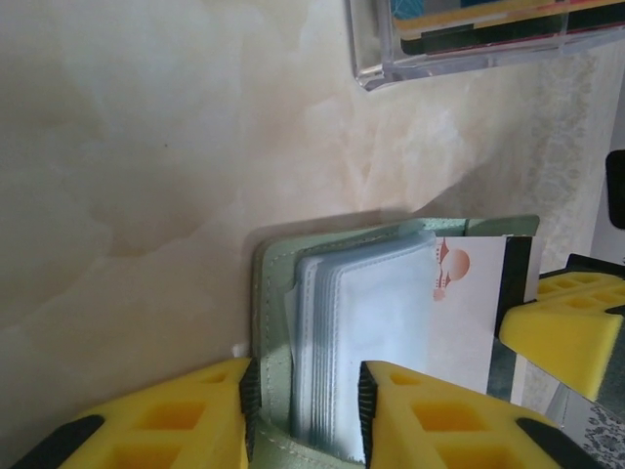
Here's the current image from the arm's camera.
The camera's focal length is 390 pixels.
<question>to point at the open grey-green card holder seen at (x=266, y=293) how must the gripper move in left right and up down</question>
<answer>1.1 centimetres to the left, 1.7 centimetres up.</answer>
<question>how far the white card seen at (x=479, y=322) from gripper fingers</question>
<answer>Roughly 9.8 centimetres.</answer>
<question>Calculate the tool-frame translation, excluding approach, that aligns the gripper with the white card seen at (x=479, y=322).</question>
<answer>7.1 centimetres to the right, 3.0 centimetres down.</answer>
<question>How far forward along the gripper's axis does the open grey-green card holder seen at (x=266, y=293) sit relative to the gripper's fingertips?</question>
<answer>Roughly 1.1 centimetres.</answer>
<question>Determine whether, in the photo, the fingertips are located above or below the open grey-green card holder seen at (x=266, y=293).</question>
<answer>Below.</answer>
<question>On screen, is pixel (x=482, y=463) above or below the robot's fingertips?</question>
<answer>Below.</answer>
